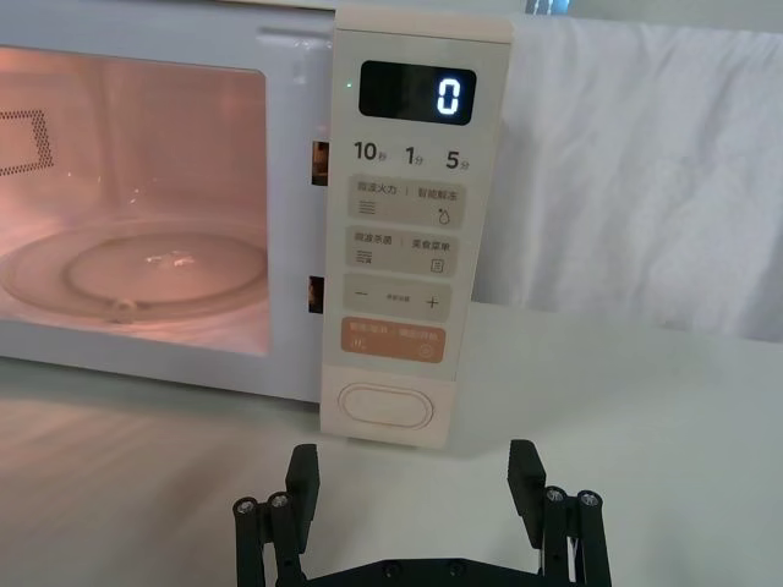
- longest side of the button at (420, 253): 5.7 cm
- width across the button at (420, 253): 2.1 cm
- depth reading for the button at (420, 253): 25.1 cm
